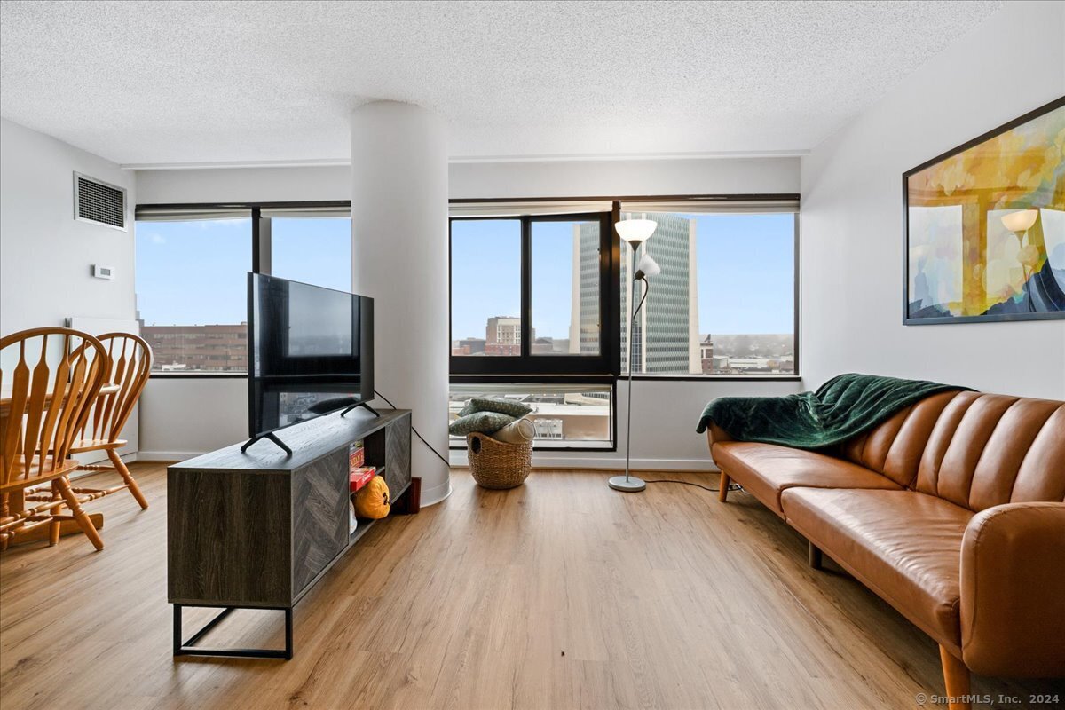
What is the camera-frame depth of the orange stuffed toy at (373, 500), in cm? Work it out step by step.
Edges: (376, 475), (376, 520)
Actual span across the view ≈ 21.2 cm
Span in pixels = 520 - 475 = 45 px
Focal length ≈ 510 px
Depth = focal length · actual span / span in pixels = 510 · 21.2 / 45 = 240.3 cm
